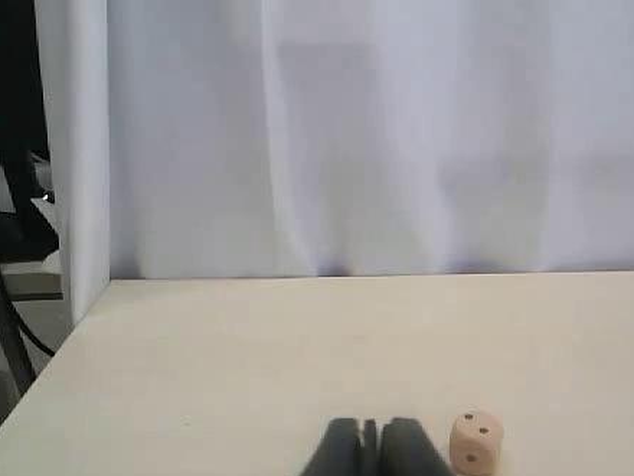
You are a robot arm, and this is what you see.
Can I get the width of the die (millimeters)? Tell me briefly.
Approximately 30 mm.
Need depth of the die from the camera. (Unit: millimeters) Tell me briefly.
Somewhere near 423 mm.
